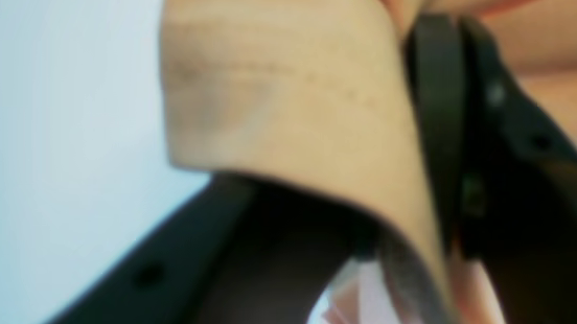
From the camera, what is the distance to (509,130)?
8.5cm

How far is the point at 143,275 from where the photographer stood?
72 millimetres

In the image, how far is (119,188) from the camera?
30.7 cm

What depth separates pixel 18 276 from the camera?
13.60 inches

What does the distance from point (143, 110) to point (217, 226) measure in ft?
0.762

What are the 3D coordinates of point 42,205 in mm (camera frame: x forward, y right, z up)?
(336, -124, -20)

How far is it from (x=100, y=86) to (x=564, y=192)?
279mm

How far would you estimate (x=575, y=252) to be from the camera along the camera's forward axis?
0.067 meters

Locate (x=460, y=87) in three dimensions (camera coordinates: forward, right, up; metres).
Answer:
(0.095, 0.030, 0.013)

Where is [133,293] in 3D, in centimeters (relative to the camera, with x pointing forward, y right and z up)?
(6.9, -1.6, -1.4)

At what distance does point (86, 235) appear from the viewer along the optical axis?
31.9cm

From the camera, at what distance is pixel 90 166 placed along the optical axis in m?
0.318

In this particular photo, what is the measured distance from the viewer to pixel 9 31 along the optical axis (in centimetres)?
35.2

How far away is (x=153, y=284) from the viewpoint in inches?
2.76
